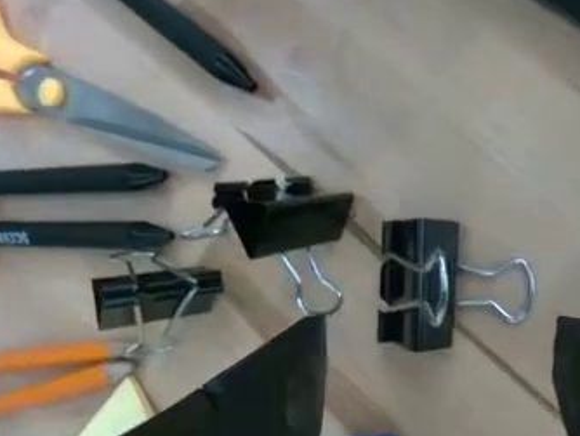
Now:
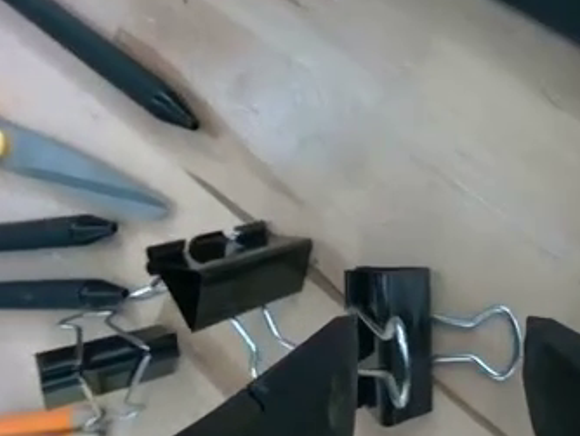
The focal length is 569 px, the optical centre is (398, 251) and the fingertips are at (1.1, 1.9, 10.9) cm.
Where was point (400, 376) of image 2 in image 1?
[436, 301]
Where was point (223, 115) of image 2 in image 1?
[277, 81]
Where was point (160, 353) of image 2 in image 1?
[206, 286]
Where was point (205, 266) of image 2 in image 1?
[267, 203]
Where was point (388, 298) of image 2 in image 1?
[424, 243]
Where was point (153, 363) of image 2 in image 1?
[198, 297]
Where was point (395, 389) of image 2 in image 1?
[430, 313]
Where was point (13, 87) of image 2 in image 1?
[74, 43]
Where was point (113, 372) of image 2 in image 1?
[166, 298]
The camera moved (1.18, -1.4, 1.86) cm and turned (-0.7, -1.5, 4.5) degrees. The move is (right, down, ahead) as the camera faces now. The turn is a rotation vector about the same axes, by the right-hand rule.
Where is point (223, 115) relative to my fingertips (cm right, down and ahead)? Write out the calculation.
Same point in image 1: (277, 81)
Lens distortion: small
Corrected for the turn = (277, 81) rotated by (0.7, 1.5, -4.5) degrees = (279, 84)
Shift in x = 279 - 223 = 56 px
Pixels from centre = 279 - 398 = -119 px
Depth = (focal length * move right - pixels from centre * move ahead) / shift = (569 * 1.18 - (-119) * 1.86) / 56 = (671.42 - (-221.34)) / 56 = 892.76 / 56 = 15.9 cm
Right of the camera = (x - centre x) * depth / focal length = (223 - 398) * 15.9 / 569 = -4.9 cm
Down from the camera = (y - centre y) * depth / focal length = (115 - 251) * 15.9 / 569 = -3.8 cm
Offset = (right, down, depth) - fingertips = (-4.9, -3.8, 15.9) - (1.1, 1.9, 10.9) = (-6.0, -5.7, 5.0) cm
Would closing now pinch that exact spot? no
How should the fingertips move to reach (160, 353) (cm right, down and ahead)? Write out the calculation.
Same point in image 1: (206, 286)
Lens distortion: small
Corrected for the turn = (206, 286) rotated by (0.7, 1.5, -4.5) degrees = (226, 293)
Shift in x = 226 - 160 = 66 px
Pixels from centre = 226 - 398 = -172 px
Depth = (focal length * move right - pixels from centre * move ahead) / shift = (569 * 1.18 - (-172) * 1.86) / 66 = (671.42 - (-319.92)) / 66 = 991.34 / 66 = 15.0 cm
Right of the camera = (x - centre x) * depth / focal length = (160 - 398) * 15.0 / 569 = -6.3 cm
Down from the camera = (y - centre y) * depth / focal length = (353 - 251) * 15.0 / 569 = 2.7 cm
Offset = (right, down, depth) - fingertips = (-6.3, 2.7, 15.0) - (1.1, 1.9, 10.9) = (-7.4, 0.8, 4.1) cm
Would closing now pinch that exact spot? no
